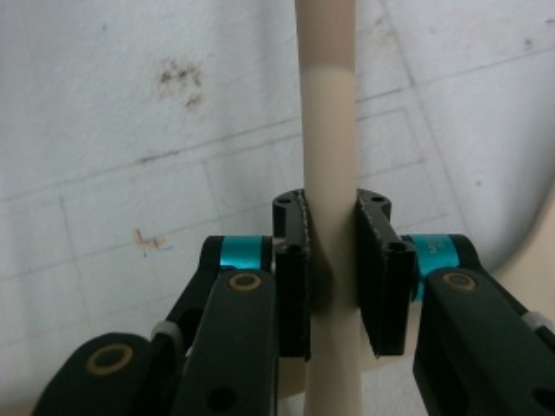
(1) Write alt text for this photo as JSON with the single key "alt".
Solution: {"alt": "A black robot gripper with teal bands holds a long beige rod-like object above a white surface marked with faint lines and smudges."}
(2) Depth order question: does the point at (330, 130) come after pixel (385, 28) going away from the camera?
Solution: no
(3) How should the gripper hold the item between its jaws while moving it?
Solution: Keep a firm, even squeeze on it so that it doesn't slip or twist.
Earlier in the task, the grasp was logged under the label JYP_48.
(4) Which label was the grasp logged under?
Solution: JYP_48
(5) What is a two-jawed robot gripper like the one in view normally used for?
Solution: It is used to grasp, hold and move objects.
